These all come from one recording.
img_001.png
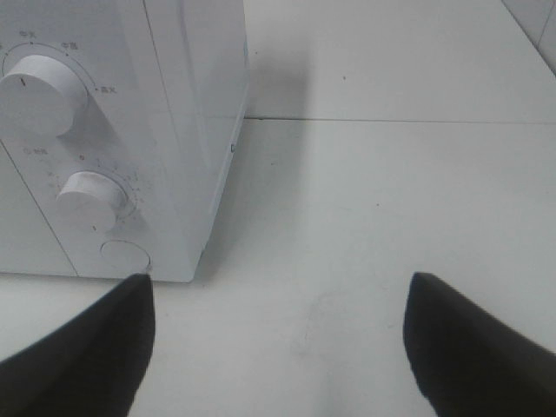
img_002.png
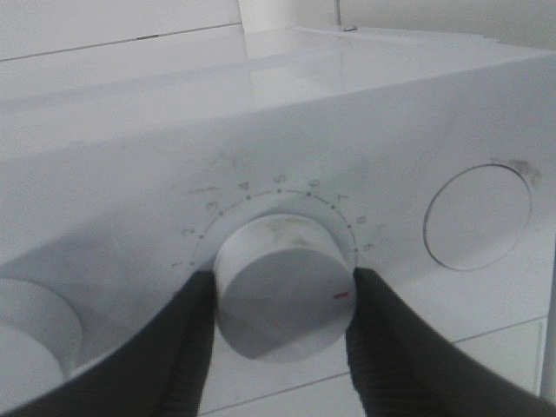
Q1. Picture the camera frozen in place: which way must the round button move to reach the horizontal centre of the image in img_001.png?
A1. right

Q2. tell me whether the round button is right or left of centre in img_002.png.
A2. right

